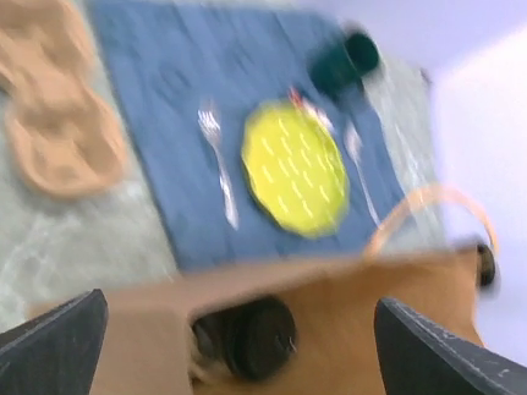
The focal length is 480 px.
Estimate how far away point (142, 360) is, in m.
0.250
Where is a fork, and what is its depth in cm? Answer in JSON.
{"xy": [210, 132], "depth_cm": 63.5}
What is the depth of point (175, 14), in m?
0.642
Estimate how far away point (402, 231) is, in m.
0.863
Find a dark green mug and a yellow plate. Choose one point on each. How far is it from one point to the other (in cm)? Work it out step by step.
Dark green mug: at (345, 61), depth ≈ 73.2 cm
Yellow plate: at (292, 169), depth ≈ 70.8 cm
Gap in the image plane ≈ 18.9 cm
Depth gap = 73.2 - 70.8 = 2.4 cm
Distance = √(gap in the image plane² + depth gap²) = √(18.9² + 2.4²) = 19.1 cm
